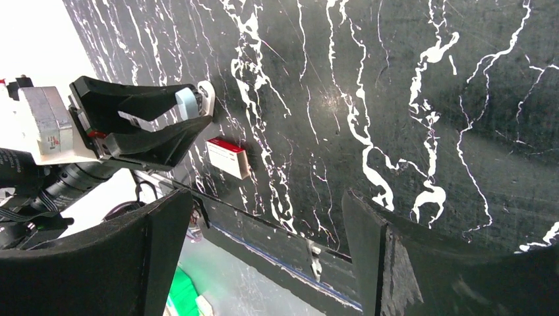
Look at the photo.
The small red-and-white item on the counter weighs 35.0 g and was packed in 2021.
(1) quick q: pixel (228,101) under 800 mm from the cam? (Y/N)
Solution: Y
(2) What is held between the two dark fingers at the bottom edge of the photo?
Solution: Nothing
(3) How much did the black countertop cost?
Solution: Can't tell from the photo
(4) Give me the range from the camera to pixel (521,107). In millimetres, please.
Solution: Its depth is about 150 mm.
(5) Please report the distance between the lens and the spot at pixel (188,102). In millimetres, please.
Solution: Maybe 331 mm.
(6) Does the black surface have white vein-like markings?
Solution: Yes, it does
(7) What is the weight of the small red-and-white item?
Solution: 35.0 g
